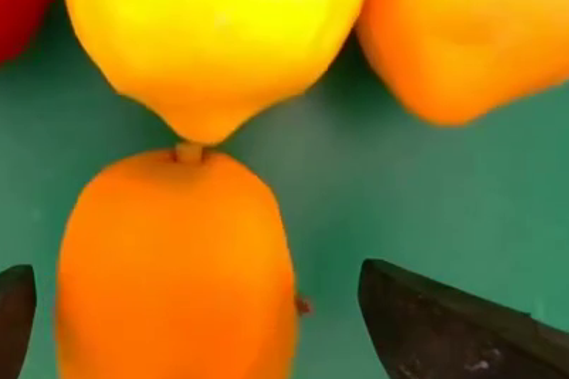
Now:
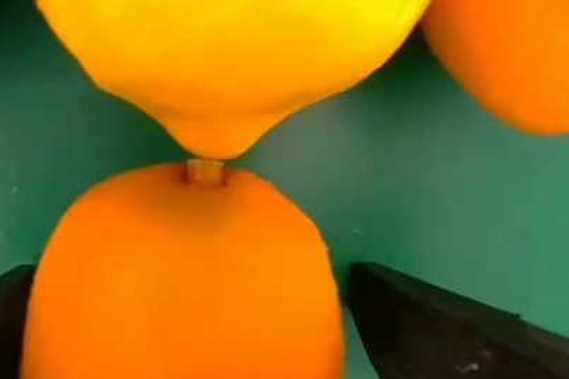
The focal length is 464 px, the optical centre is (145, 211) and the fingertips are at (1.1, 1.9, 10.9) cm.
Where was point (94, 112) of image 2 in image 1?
[115, 116]
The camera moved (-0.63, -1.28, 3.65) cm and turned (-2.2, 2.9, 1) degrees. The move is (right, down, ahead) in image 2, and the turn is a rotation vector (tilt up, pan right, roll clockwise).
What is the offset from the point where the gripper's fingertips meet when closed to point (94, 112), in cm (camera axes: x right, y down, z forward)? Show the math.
In image 1: (115, 116)
Lens distortion: small, but the parallax is too slight for a reliable depth
Estimated depth ≈ 11.6 cm
Right of the camera = (x − centre x) × depth ÷ focal length = (94 − 145) × 11.6 ÷ 464 = -1.3 cm
Down from the camera = (y − centre y) × depth ÷ focal length = (112 − 211) × 11.6 ÷ 464 = -2.5 cm
Offset = (right, down, depth) − fingertips = (-1.3, -2.5, 11.6) − (1.1, 1.9, 10.9) = (-2.4, -4.4, 0.7) cm
Would the fingertips close on that exact spot? no
